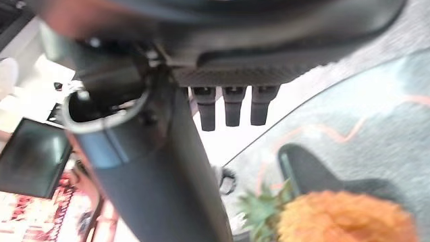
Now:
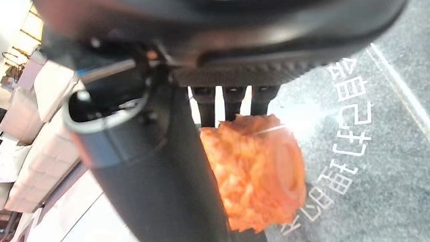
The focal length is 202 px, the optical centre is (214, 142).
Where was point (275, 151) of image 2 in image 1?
out of view
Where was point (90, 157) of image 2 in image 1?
on the gripper
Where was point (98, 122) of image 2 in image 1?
on the gripper
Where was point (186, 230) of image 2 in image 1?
on the gripper
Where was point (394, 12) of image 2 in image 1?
on the gripper
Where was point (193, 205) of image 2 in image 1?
on the gripper
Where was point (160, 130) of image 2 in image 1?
on the gripper
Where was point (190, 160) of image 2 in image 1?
on the gripper
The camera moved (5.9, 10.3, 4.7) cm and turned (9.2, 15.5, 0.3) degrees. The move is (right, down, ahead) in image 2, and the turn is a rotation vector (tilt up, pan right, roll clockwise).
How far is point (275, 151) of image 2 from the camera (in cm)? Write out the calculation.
In image 1: out of view, so can't triangulate
Depth by eye ≈ 11.1 cm
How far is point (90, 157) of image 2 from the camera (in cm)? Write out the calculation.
In image 1: it moves with the camera, so can't triangulate
Depth by eye ≈ 5.0 cm
